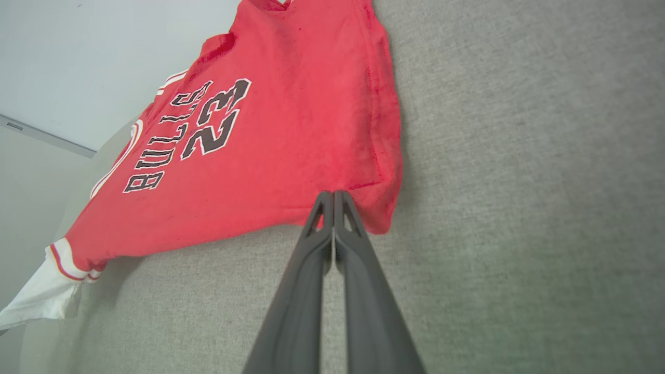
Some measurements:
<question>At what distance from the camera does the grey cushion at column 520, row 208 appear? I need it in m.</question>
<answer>0.106 m</answer>
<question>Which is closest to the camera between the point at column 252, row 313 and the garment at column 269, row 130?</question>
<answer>The point at column 252, row 313</answer>
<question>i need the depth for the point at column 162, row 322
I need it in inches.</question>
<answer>7.8 in</answer>
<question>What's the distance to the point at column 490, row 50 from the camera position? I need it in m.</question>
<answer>0.138 m</answer>
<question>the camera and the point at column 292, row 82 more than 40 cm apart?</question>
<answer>No</answer>
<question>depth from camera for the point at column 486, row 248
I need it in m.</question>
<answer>0.107 m</answer>
